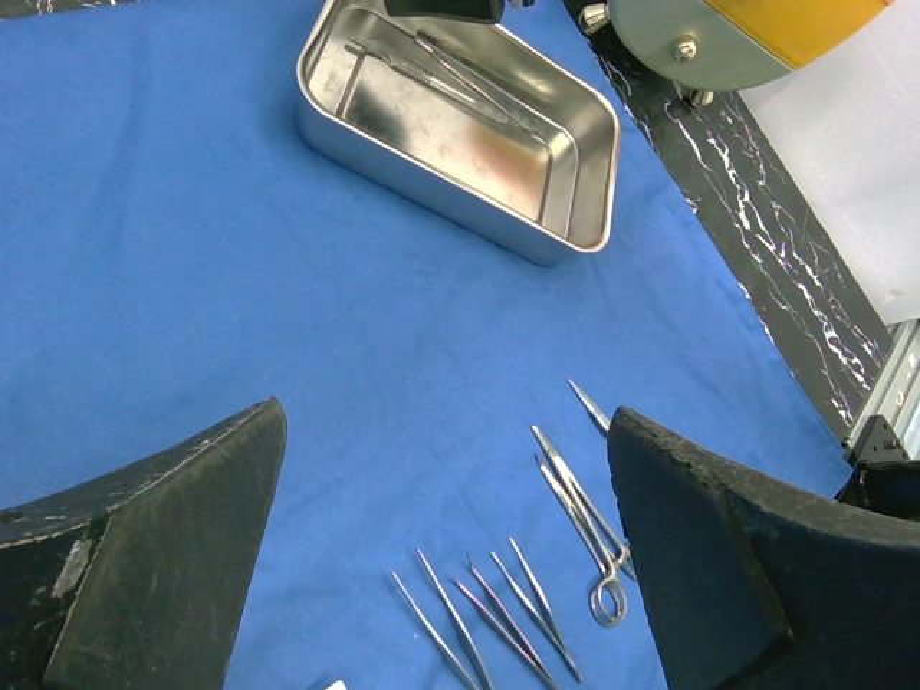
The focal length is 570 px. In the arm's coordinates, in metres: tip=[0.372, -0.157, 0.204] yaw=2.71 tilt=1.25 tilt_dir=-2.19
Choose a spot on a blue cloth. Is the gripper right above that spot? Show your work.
Blue cloth: at (199, 269)
Where the gripper would land: (279, 479)
Gap right in the image ≈ -0.057 m
Gap up in the image ≈ 0.111 m
Image right, in the arm's axes = (cos(yaw), sin(yaw)) = (cos(2.71), sin(2.71)) = (-0.908, 0.418)
Image up, in the arm's axes = (-sin(yaw), cos(yaw)) = (-0.418, -0.908)
Move = gap right · image right + gap up · image up = -0.057 · (-0.908, 0.418) + 0.111 · (-0.418, -0.908) = (0.005, -0.125) m
Target = tip + move = (0.372, -0.157) + (0.005, -0.125) = (0.377, -0.282) m
Distance to move = √(0.005² + (-0.125)²) = 0.125 m
Lined up (within 0.02 m)? 0.125 ≥ 0.02, so no
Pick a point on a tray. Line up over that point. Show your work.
Tray: at (446, 111)
Where the gripper would land: (279, 479)
Gap right in the image ≈ 0.095 m
Gap up in the image ≈ 0.282 m
Image right, in the arm's axes = (cos(yaw), sin(yaw)) = (cos(2.71), sin(2.71)) = (-0.908, 0.418)
Image up, in the arm's axes = (-sin(yaw), cos(yaw)) = (-0.418, -0.908)
Move = gap right · image right + gap up · image up = 0.095 · (-0.908, 0.418) + 0.282 · (-0.418, -0.908) = (-0.204, -0.216) m
Target = tip + move = (0.372, -0.157) + (-0.204, -0.216) = (0.168, -0.373) m
Distance to move = √((-0.204)² + (-0.216)²) = 0.297 m
Already lined up (within 0.02 m)? 0.297 ≥ 0.02, so no
